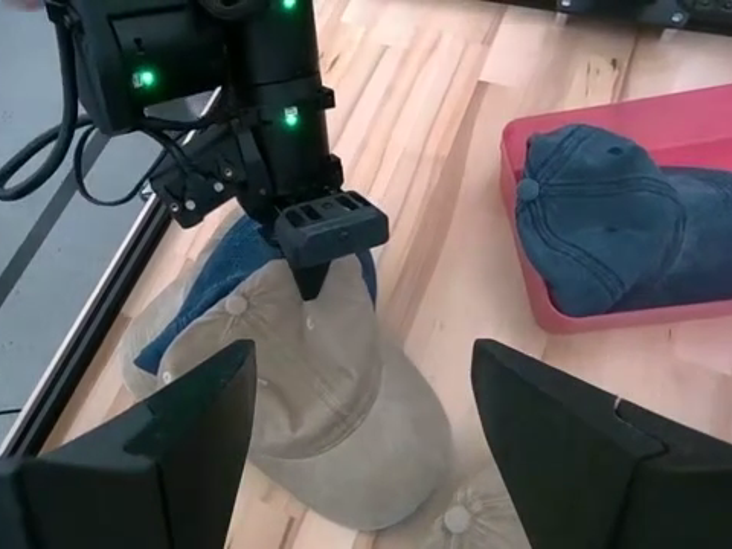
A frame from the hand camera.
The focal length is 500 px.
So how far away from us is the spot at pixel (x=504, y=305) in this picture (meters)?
about 0.448 m
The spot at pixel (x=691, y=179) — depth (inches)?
about 17.0 in
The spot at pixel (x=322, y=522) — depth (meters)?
about 0.391 m
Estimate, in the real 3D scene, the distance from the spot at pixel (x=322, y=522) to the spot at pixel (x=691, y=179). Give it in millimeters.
about 414 mm
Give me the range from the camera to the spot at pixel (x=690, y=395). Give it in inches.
about 16.1 in
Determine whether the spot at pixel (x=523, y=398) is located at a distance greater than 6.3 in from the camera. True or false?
false
